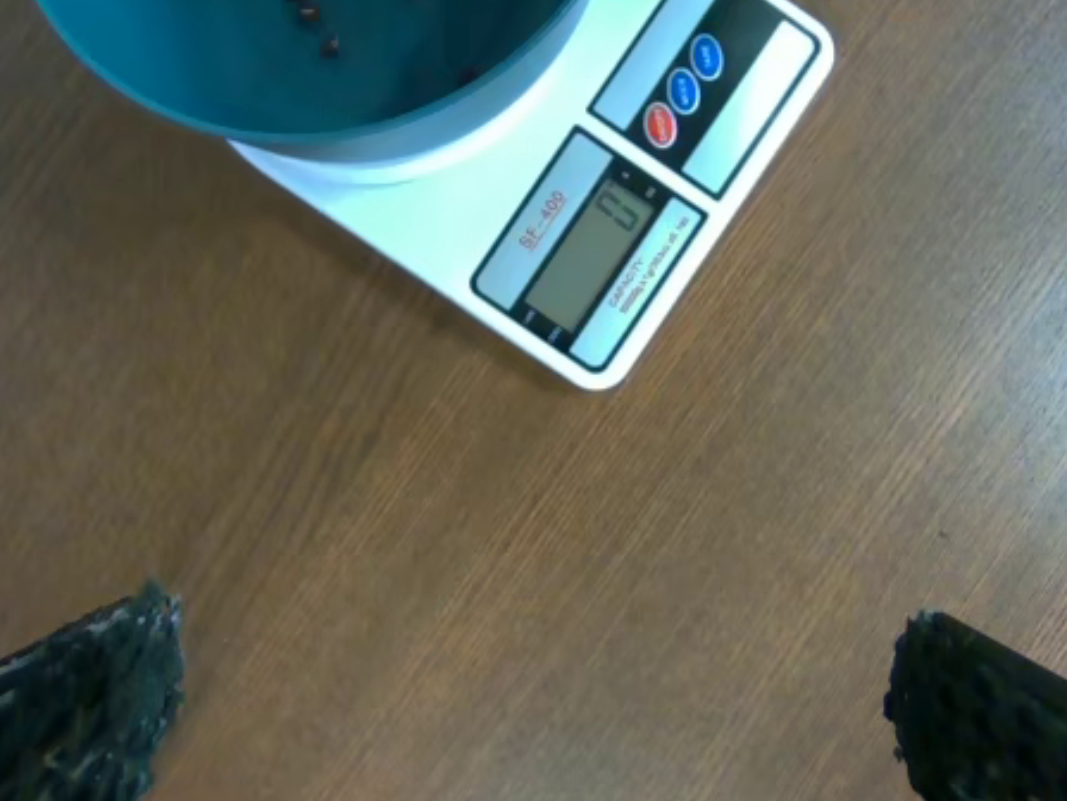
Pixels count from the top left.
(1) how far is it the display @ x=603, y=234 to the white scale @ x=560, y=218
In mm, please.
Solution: The distance is about 16 mm.
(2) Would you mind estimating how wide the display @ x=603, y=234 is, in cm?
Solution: It measures about 2.0 cm.
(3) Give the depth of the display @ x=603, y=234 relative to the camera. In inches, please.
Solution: Looks like 10.6 in.
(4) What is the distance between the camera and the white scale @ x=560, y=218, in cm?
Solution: Maybe 26.8 cm.
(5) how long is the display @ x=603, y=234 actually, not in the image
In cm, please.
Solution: About 5.1 cm.
